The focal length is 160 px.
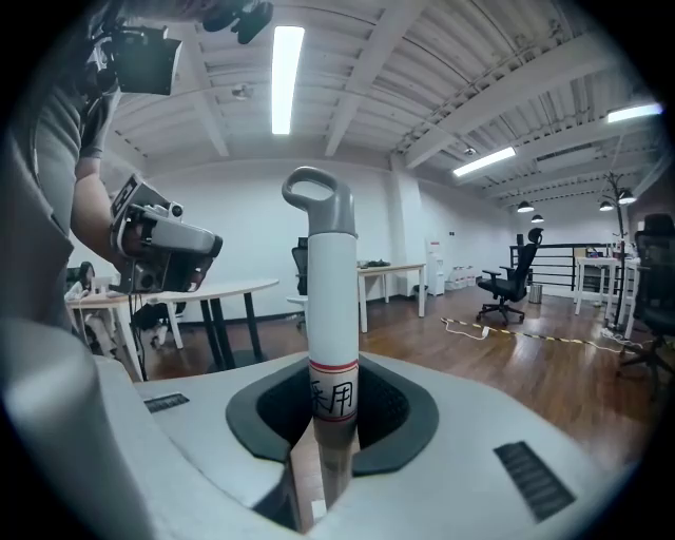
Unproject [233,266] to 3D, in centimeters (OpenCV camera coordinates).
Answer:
(-177.9, -4.2, 255.0)

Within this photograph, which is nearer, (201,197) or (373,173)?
(201,197)

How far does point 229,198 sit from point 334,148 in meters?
2.160

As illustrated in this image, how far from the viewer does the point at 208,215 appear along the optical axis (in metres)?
2.352

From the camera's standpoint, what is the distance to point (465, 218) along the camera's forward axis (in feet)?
14.140

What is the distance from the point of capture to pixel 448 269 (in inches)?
160.92

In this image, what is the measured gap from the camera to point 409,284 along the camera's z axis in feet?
10.931

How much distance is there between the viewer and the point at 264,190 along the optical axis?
2631 millimetres

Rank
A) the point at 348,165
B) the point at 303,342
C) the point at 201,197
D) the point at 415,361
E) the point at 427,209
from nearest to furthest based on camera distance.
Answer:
the point at 415,361
the point at 303,342
the point at 201,197
the point at 348,165
the point at 427,209

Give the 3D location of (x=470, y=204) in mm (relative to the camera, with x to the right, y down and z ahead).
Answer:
(4735, -2256, 4394)

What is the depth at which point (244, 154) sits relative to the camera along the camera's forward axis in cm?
244.1

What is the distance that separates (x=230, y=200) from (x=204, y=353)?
2.476 metres

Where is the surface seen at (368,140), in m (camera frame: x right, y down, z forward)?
(0.710, -2.712, 2.841)

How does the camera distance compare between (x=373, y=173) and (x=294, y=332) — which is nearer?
(x=294, y=332)

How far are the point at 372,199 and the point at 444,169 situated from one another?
279.4cm

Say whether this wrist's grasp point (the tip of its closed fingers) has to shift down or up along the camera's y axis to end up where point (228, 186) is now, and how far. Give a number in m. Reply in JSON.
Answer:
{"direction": "up", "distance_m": 1.559}

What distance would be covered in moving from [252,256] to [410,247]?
3194 millimetres

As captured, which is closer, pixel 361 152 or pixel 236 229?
pixel 236 229

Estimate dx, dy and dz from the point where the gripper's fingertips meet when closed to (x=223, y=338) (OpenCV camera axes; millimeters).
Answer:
(-925, 525, 1013)

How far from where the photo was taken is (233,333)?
218.9cm

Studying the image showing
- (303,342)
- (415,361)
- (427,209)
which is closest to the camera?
(415,361)

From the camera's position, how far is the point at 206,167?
2248 millimetres

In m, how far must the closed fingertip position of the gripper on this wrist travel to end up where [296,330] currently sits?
2.506

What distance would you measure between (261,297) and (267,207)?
1642 millimetres

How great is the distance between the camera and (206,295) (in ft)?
2.800

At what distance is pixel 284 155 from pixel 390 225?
2667 mm

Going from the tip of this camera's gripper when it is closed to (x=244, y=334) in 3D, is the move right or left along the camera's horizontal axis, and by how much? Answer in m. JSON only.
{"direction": "left", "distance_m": 1.394}
